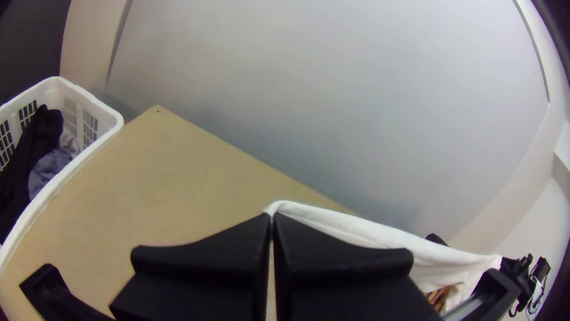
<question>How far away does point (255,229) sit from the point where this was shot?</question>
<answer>Somewhere near 7.3 centimeters.</answer>
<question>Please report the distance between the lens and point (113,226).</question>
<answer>Somewhere near 22.6 centimeters.</answer>
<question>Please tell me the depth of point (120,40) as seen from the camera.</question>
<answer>Approximately 49.2 centimeters.</answer>
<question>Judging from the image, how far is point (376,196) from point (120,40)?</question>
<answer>That's roughly 112.7 centimeters.</answer>
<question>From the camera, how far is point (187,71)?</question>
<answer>Looks like 54.4 centimeters.</answer>
